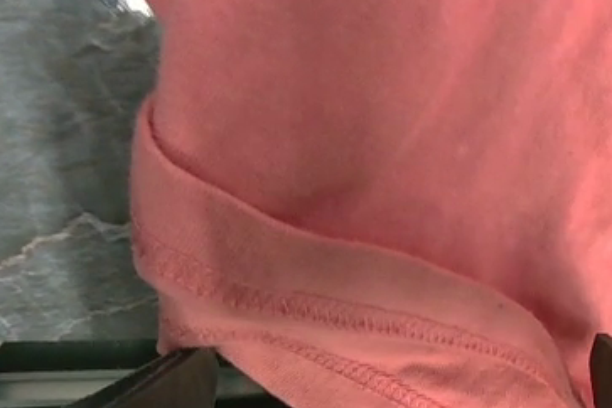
I need to move sideways to line up with the pink cloth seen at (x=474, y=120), and the move is 0.6in to the right.
